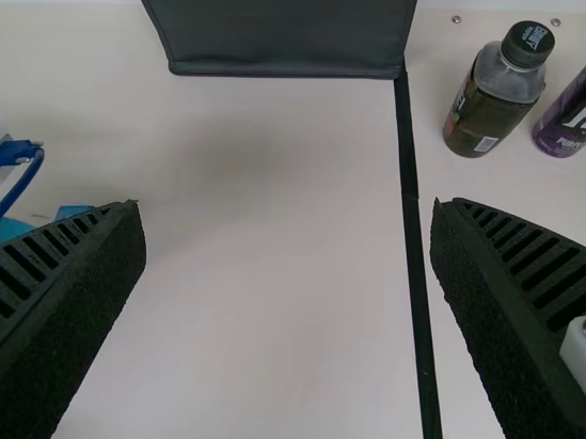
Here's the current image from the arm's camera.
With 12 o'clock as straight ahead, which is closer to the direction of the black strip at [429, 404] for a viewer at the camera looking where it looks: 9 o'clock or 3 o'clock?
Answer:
3 o'clock
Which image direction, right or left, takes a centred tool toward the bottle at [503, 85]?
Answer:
right
